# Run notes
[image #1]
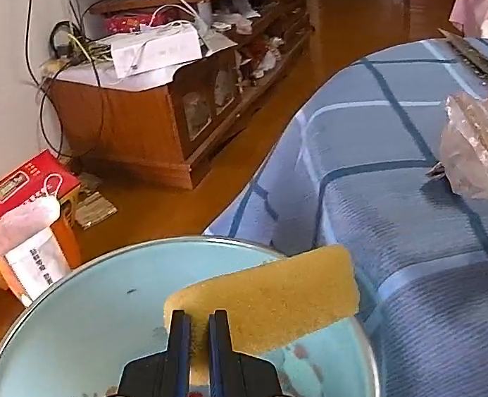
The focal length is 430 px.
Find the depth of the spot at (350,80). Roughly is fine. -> Looks like 44 cm.
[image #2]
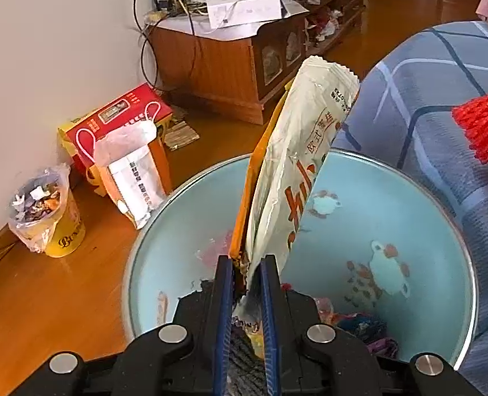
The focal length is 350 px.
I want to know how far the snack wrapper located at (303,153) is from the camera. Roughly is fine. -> It's 16 cm away.
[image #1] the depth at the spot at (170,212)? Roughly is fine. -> Around 130 cm.
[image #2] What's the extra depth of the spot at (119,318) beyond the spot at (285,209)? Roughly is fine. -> Estimated 70 cm.
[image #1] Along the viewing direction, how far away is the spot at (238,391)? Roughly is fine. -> 8 cm or so.
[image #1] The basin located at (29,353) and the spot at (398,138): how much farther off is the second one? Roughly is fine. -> The spot at (398,138) sits 11 cm further back.
